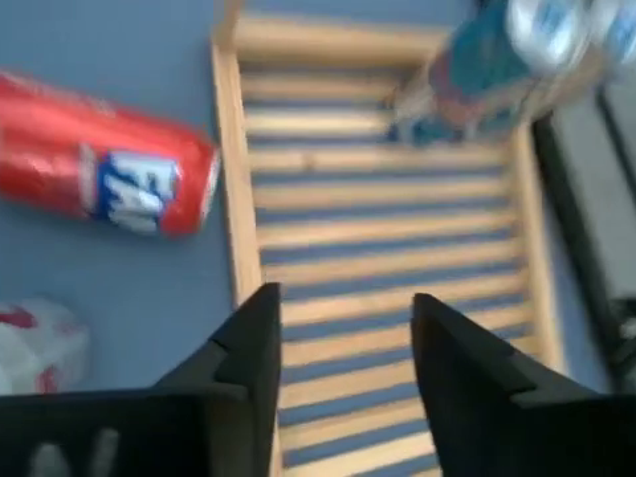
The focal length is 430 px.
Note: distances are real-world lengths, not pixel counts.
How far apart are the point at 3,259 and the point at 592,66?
14.15 inches

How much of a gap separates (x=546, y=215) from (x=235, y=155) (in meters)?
0.272

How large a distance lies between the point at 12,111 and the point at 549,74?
0.274 metres

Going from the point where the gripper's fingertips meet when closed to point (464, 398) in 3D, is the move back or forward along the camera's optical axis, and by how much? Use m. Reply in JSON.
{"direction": "back", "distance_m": 0.028}

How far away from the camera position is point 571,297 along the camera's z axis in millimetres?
368

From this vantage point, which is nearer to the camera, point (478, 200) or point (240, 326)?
point (240, 326)

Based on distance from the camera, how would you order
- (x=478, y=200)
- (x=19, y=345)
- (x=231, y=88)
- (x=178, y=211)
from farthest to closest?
(x=478, y=200) > (x=231, y=88) > (x=178, y=211) > (x=19, y=345)

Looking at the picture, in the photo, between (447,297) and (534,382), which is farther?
(447,297)

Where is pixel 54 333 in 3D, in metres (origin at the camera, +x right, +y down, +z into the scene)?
(-0.120, 0.043, 0.194)

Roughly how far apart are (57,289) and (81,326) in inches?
1.21

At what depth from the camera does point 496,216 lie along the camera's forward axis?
0.351m

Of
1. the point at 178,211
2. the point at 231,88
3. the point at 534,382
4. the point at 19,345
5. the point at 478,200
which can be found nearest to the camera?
the point at 534,382

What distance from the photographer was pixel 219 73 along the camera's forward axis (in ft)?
0.926

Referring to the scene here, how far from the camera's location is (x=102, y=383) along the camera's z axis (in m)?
0.254

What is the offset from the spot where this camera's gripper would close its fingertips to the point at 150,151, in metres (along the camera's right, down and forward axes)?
(-0.098, -0.065, 0.117)

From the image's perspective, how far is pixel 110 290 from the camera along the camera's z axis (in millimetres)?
267

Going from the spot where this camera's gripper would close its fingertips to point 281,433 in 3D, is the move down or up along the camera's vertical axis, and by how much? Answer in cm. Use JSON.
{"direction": "down", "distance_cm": 10.2}

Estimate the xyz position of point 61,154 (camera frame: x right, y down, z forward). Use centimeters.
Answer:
(-12.8, -4.2, 21.2)

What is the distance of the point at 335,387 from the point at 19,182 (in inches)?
8.45

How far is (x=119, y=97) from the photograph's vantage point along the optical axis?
28.2 centimetres

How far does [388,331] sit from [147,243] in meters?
0.173

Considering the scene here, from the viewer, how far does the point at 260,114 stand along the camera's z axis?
12.01 inches

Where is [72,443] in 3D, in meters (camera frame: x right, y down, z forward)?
(-0.020, 0.016, 0.034)

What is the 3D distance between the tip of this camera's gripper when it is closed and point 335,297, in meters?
0.188

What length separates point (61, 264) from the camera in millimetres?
263

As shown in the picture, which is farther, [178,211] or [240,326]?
[178,211]

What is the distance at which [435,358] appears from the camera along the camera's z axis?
0.301ft
